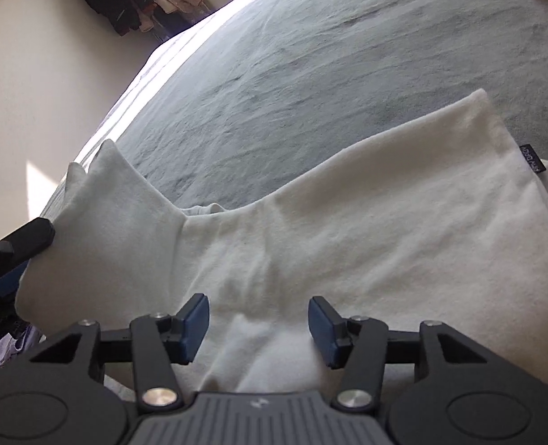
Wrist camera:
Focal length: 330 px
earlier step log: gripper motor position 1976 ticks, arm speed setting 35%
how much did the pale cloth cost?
i can't tell its price from a photo.
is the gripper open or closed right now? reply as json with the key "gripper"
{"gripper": "open"}
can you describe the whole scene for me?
a rumpled off-white piece of cloth, probably a garment, is spread out on a flat grey fabric surface. black gripper parts show along the bottom and left edges of the view. some darker, blurry material is visible in the upper left, and bright light falls on parts of the scene.
Compute the depth of the spot near (344, 36) in camera coordinates. Report lengths in centimeters.
The camera is 38.2 cm from the spot near (344, 36).
Does point (171, 47) or the white garment near (367, 232) sit farther from the camera?
Point (171, 47) sits farther back.
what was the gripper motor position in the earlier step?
1976 ticks
Tell me the distance between the camera and point (31, 250). Report lengths in centimeters.
13.7 cm from the camera.
